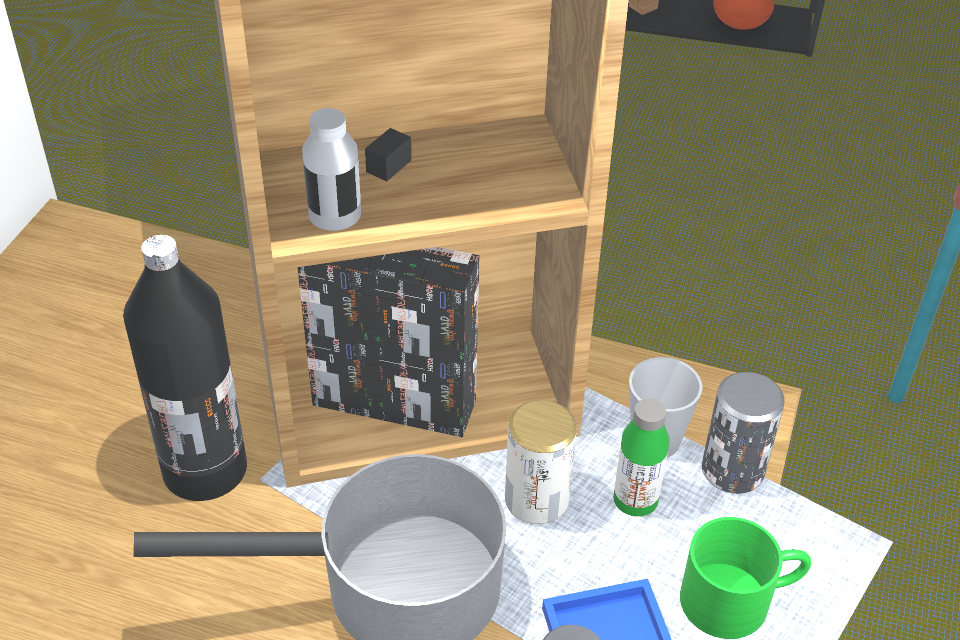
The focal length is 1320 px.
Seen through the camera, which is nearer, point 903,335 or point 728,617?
point 728,617

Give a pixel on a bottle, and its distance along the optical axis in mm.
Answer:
(331, 172), 1122 mm

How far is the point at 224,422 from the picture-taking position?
1294 mm

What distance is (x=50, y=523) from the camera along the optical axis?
4.362ft

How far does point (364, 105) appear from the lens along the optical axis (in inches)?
48.70

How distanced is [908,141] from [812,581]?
1.744 m

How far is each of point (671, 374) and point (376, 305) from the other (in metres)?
0.327

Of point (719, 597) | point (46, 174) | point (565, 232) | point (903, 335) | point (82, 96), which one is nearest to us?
point (719, 597)

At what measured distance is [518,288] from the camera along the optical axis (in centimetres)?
145.7

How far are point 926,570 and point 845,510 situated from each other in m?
0.153

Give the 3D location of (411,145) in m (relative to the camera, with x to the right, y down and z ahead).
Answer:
(-0.065, -0.166, 1.256)

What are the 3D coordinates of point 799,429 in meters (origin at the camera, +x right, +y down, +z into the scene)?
(0.541, 0.186, 2.242)

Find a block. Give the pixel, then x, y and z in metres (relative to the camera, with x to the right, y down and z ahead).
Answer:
(388, 154), at (-0.083, -0.150, 1.201)

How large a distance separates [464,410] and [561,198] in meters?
0.280

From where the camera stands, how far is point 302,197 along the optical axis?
1.199 m

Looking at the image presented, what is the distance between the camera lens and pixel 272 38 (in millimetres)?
1164

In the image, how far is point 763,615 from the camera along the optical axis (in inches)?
48.95

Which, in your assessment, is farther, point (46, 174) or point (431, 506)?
point (46, 174)

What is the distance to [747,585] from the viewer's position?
4.221 ft
